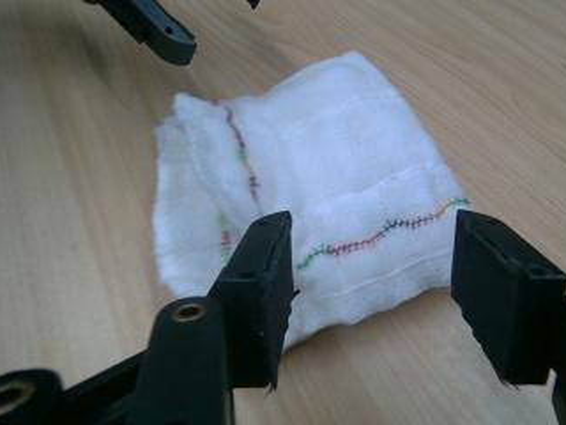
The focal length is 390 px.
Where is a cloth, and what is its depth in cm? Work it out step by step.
Pixel: (319, 149)
Edges: (157, 239), (447, 167)
Apparent size = √((447 - 157)² + (239 - 167)²) = 299 px
Actual size ≈ 13.2 cm
Depth = focal length × actual size / apparent size = 390 × 13.2 / 299 = 17.2 cm
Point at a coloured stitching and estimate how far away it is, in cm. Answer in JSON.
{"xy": [326, 250], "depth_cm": 16.3}
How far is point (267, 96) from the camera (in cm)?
20.8
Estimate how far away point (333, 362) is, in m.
0.155
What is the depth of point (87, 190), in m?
0.199
